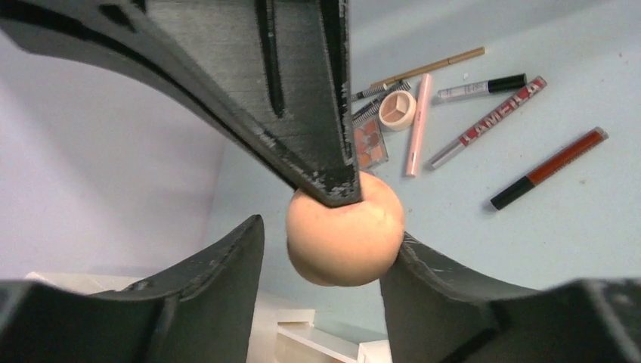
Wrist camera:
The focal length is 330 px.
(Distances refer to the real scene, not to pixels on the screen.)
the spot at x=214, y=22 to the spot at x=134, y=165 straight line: 58.3 centimetres.
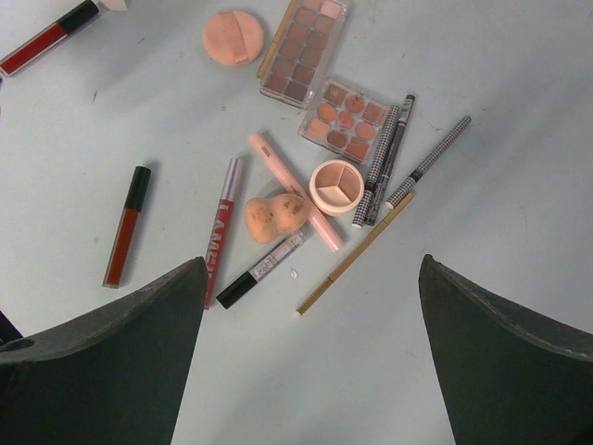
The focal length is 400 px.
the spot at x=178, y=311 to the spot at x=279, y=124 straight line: 28.8 centimetres.
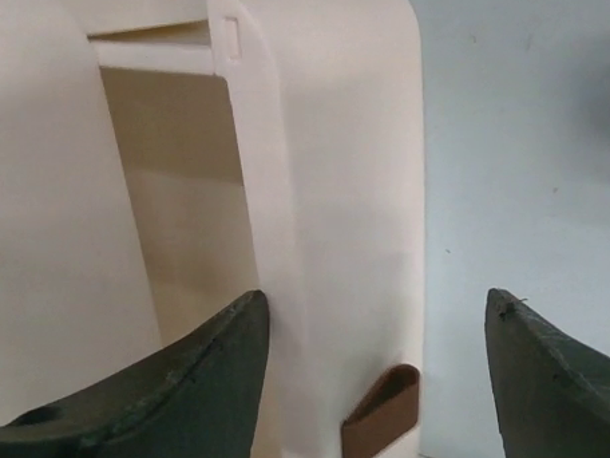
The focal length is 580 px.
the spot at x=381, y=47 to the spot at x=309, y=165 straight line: 4.3 centimetres.
